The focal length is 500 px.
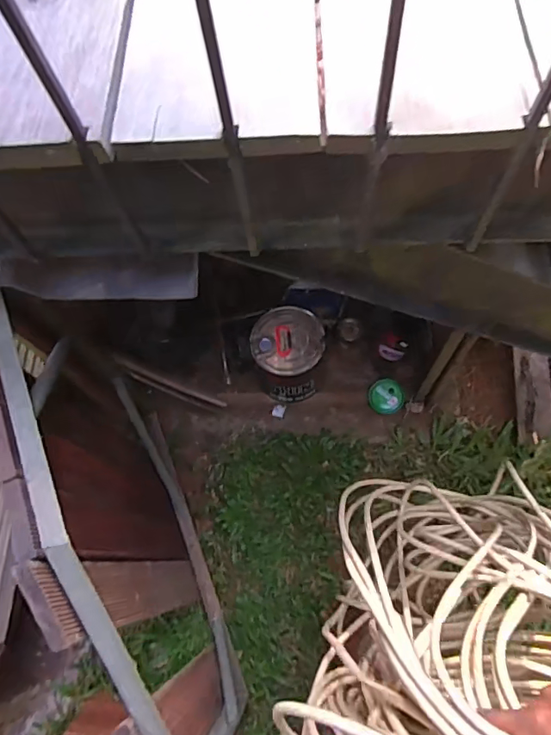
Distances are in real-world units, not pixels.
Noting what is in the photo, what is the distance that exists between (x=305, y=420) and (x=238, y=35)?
3.350ft

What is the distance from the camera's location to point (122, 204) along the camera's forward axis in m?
0.492

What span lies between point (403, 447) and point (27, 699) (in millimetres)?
1062

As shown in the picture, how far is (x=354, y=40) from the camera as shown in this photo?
42.1 centimetres

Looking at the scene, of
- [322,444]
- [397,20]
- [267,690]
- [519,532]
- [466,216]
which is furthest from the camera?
[322,444]

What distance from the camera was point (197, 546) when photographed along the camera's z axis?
4.078 feet

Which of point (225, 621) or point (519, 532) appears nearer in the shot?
point (519, 532)

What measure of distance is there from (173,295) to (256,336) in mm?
605

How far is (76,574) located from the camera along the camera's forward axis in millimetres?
559

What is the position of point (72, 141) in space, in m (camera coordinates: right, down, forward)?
(-0.163, -0.182, 0.399)

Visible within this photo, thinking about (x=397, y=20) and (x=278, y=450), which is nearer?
(x=397, y=20)

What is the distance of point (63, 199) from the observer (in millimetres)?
542

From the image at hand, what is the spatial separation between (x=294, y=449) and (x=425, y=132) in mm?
1014

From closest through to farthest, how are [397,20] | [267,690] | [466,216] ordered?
[397,20]
[466,216]
[267,690]

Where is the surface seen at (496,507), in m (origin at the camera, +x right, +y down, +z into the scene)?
(0.332, 0.210, 0.744)

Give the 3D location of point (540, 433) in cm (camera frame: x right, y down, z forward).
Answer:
(69.3, 17.2, 128.6)

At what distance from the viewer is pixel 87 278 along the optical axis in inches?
24.36

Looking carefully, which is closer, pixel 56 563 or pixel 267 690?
pixel 56 563

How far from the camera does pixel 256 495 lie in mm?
1298

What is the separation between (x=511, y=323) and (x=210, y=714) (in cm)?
85.2

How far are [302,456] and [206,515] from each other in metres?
0.293

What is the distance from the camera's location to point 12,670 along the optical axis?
3.348 ft

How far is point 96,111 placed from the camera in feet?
1.323
